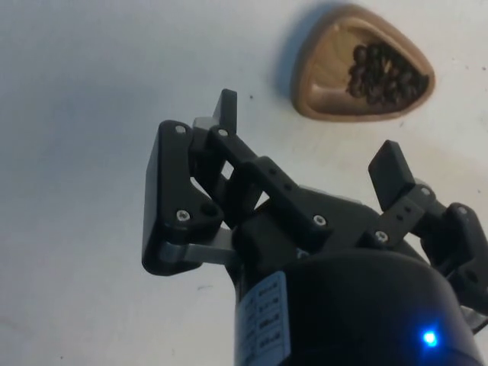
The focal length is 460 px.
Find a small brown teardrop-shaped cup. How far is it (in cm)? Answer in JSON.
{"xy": [364, 66], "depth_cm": 31.3}
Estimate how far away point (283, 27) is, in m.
0.303
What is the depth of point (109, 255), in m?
0.441
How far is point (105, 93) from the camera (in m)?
0.332
